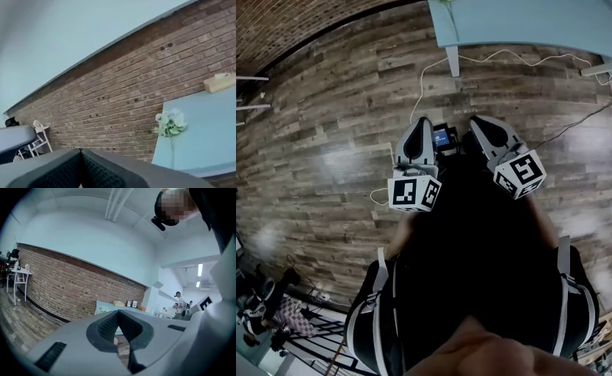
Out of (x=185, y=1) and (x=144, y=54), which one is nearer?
(x=185, y=1)

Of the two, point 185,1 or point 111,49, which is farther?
point 111,49

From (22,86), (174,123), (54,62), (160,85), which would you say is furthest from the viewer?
(22,86)

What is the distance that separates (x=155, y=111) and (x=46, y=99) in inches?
64.20

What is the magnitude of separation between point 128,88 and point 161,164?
86.1cm

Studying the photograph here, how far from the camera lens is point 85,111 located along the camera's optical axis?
151.6cm

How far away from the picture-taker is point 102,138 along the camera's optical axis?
151.8 cm

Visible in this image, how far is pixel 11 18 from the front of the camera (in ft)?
4.928

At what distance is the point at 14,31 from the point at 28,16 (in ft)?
1.987

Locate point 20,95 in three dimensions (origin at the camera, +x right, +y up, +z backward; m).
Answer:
(-1.902, -0.063, -1.933)

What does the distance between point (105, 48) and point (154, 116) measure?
803 millimetres

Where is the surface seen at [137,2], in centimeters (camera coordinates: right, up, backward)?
(19.3, 73.0, -87.8)

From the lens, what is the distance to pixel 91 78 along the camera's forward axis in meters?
1.367

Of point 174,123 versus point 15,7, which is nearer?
point 174,123

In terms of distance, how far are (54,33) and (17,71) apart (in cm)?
131.1

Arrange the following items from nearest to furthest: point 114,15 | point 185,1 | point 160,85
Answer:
point 185,1
point 114,15
point 160,85

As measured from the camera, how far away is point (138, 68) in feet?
3.798

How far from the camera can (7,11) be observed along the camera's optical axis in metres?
1.395

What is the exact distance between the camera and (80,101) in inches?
59.48

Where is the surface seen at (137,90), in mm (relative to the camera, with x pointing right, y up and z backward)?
(185, 34, -1215)

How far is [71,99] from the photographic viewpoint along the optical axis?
1.563 metres

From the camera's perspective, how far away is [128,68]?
3.912ft

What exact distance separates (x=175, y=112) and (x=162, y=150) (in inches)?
7.81
